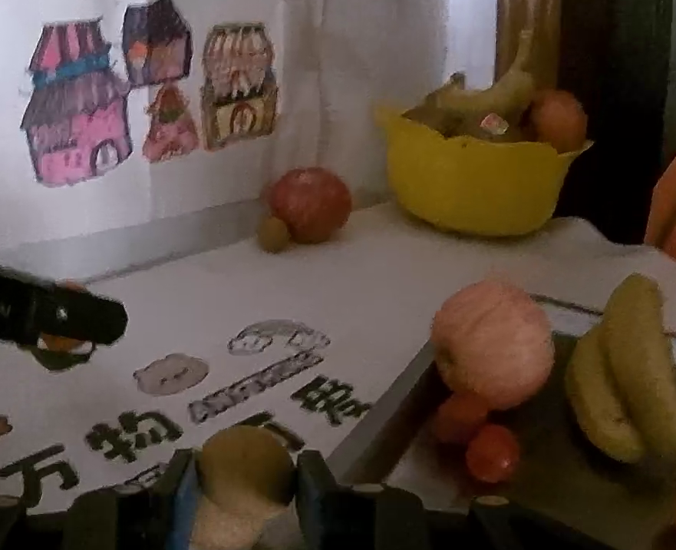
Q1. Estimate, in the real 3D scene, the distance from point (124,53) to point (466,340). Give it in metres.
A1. 0.300 m

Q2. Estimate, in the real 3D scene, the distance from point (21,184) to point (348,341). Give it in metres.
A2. 0.241 m

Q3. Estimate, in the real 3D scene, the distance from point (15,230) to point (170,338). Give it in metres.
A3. 0.133 m

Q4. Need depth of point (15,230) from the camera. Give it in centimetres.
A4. 33.6 cm

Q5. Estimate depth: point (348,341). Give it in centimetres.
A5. 34.7 cm

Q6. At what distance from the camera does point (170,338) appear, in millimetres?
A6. 335 mm

